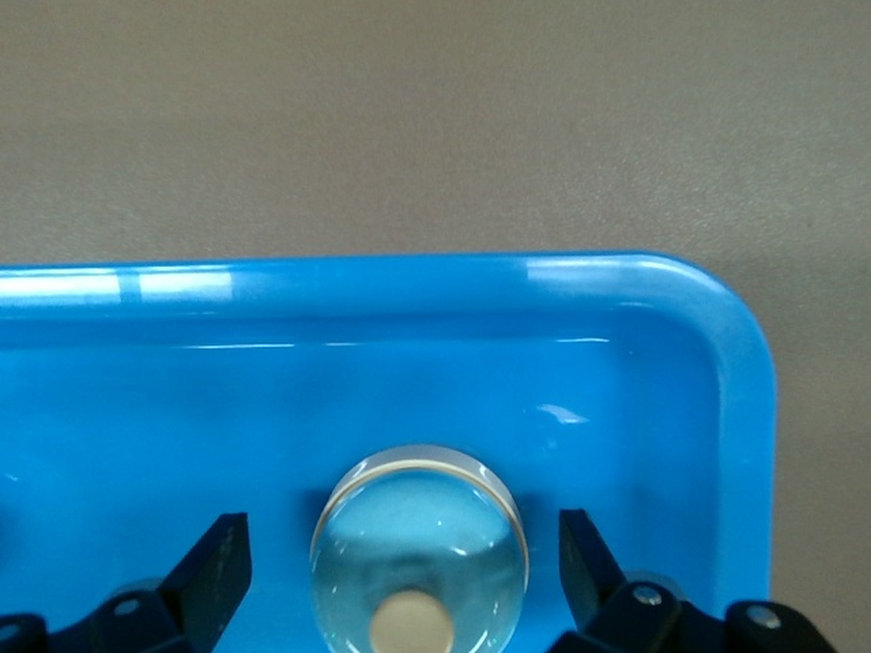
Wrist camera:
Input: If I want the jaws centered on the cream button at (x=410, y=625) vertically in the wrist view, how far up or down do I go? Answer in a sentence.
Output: In the eye-in-hand camera, the up/down gap between the gripper's aim and the cream button at (x=410, y=625) is 6 mm down.
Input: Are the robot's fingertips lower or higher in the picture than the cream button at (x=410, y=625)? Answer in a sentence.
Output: In the picture, the robot's fingertips appear higher than the cream button at (x=410, y=625).
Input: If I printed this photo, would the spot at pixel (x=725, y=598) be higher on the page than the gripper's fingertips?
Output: No.
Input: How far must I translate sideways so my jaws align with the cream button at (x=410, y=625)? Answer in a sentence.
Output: I need to move sideways to line up with the cream button at (x=410, y=625), and the move is 4 mm to the right.
